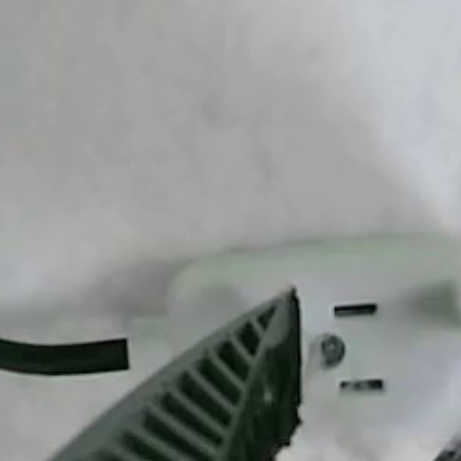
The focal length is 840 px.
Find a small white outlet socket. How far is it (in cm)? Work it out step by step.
Position in the image: (389, 303)
Edge pixels: (304, 245), (309, 429)
Size in pixels = sqrt((309 - 304)^2 + (429 - 245)^2) = 184 px
Physical size: about 2.8 cm
Depth = focal length * physical size / size in pixels = 840 * 2.8 / 184 = 12.8 cm
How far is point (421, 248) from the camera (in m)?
0.129
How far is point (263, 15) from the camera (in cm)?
13.9
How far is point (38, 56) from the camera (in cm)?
13.7
